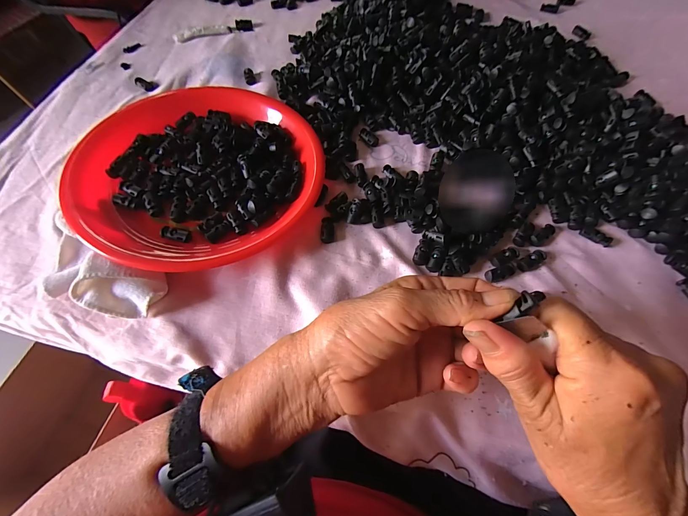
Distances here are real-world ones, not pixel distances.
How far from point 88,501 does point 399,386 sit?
184mm

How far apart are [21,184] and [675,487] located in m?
0.604

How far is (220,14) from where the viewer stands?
1.715 feet

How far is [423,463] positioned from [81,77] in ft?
2.077

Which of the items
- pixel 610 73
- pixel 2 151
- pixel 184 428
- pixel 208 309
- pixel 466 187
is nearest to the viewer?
pixel 184 428

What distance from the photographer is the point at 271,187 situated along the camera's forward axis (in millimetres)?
329

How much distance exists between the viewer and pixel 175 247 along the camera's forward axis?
0.300 m

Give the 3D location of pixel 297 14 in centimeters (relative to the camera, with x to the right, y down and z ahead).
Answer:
(-8.0, -41.5, 52.0)

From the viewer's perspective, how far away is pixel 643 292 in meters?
0.290

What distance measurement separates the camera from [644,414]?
0.440 ft

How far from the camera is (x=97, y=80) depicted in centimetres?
43.6

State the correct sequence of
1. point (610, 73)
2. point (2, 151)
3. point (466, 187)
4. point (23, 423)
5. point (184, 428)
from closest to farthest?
point (184, 428), point (466, 187), point (2, 151), point (610, 73), point (23, 423)

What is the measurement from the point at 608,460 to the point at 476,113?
1.154ft

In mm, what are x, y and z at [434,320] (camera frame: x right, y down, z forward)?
(48, 33, 163)

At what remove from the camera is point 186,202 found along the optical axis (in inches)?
12.57

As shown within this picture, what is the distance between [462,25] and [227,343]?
22.18 inches

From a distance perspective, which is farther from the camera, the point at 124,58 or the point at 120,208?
the point at 124,58

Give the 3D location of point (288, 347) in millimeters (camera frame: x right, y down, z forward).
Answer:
(-33, 52, 180)

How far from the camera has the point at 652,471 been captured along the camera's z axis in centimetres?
14.1

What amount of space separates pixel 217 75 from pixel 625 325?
0.573 metres

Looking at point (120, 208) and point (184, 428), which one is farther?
point (120, 208)

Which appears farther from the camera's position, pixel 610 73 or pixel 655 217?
pixel 610 73

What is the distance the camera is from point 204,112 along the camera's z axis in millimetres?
386
